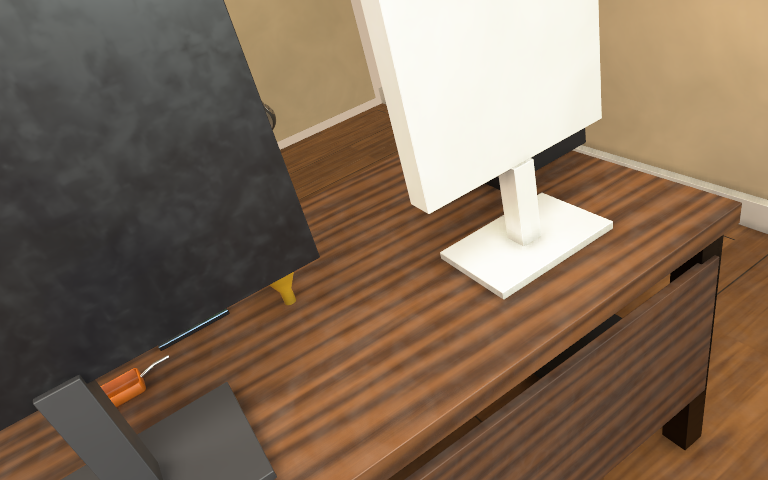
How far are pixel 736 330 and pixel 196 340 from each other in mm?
1647

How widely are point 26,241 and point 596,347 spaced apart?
0.929 metres

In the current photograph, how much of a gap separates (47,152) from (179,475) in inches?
20.95

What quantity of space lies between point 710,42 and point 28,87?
7.096ft

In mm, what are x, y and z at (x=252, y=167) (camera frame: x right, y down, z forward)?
(-177, -98, 748)

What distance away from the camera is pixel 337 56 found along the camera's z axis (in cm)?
418.7

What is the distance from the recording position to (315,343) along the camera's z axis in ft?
3.538

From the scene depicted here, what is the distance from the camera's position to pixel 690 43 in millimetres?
2060

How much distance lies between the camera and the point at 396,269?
121.4 centimetres

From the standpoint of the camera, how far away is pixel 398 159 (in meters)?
1.670

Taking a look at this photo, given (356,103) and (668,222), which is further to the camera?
(356,103)

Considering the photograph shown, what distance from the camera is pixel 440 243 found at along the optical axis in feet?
4.119

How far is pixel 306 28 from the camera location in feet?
13.084

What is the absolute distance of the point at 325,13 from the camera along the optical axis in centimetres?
401.9

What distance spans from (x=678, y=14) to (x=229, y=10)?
2.752 metres

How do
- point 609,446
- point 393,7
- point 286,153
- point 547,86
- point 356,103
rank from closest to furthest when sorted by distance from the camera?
1. point 393,7
2. point 547,86
3. point 609,446
4. point 286,153
5. point 356,103

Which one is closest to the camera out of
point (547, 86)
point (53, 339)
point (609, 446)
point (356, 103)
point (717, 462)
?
point (53, 339)

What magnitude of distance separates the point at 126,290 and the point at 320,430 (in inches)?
15.00

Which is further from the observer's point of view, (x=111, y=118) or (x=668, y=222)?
(x=668, y=222)

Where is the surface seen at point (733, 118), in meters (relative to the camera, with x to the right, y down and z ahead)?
(1.292, -0.449, 2.056)

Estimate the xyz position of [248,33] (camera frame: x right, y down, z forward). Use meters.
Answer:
(-0.925, -1.409, 3.795)

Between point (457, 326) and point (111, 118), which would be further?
point (457, 326)

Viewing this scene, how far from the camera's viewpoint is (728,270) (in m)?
2.008
